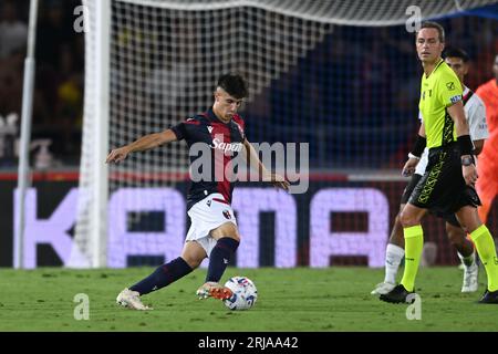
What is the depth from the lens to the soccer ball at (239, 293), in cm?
1648.4
